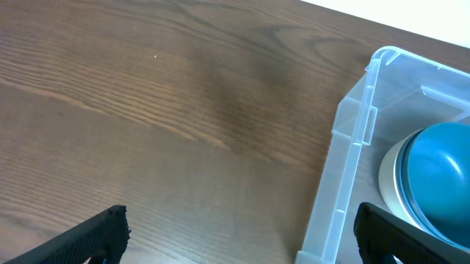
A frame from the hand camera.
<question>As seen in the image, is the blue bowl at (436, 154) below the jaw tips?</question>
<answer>No.</answer>
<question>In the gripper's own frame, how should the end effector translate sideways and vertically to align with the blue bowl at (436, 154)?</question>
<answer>The gripper should go 32.0 centimetres to the right and 12.5 centimetres down.</answer>
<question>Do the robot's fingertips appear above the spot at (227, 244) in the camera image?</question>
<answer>Yes.</answer>
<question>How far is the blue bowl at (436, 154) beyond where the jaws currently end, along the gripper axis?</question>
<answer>The blue bowl is 25.3 centimetres ahead.</answer>
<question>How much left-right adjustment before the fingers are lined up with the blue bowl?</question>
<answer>Looks like 32.0 centimetres to the right.</answer>
